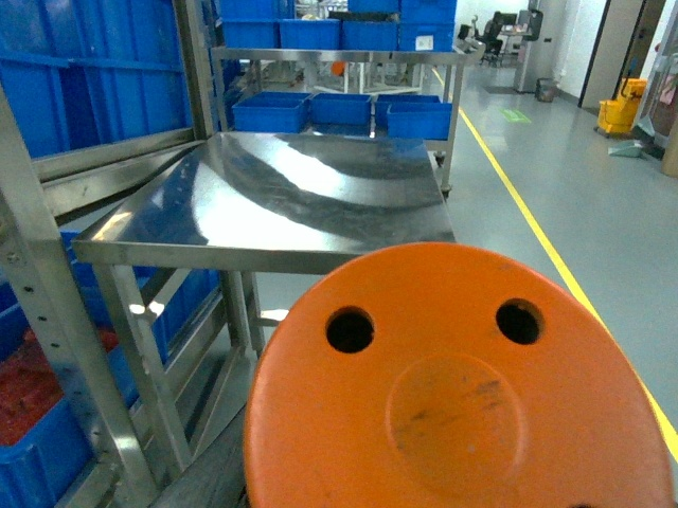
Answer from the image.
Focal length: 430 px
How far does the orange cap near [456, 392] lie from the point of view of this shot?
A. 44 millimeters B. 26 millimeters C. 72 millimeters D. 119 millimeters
C
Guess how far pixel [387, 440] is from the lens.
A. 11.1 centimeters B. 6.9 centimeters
B
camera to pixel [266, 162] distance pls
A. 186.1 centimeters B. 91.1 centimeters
B
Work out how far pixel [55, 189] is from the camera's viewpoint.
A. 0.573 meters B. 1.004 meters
A
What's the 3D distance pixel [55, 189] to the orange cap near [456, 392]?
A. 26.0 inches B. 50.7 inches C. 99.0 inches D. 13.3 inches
A
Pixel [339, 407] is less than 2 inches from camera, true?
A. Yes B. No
B
